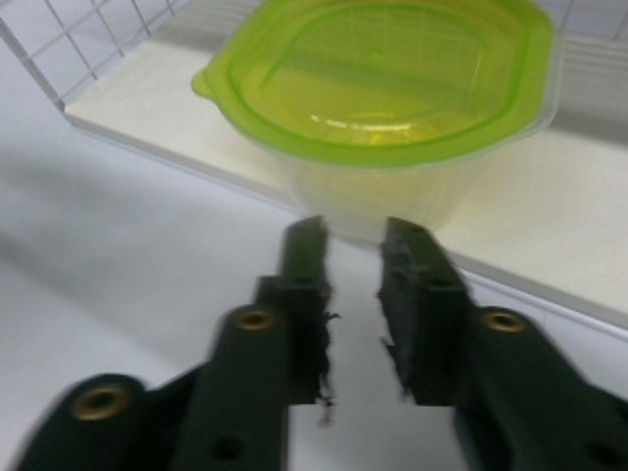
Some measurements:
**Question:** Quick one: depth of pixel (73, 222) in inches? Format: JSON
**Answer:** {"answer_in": 8.4}

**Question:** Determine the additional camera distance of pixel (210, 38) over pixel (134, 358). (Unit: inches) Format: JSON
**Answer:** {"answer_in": 3.9}

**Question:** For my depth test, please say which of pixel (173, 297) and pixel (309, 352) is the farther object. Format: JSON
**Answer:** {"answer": "pixel (173, 297)"}

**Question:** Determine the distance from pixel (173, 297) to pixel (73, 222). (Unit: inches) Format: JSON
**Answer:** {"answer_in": 3.0}

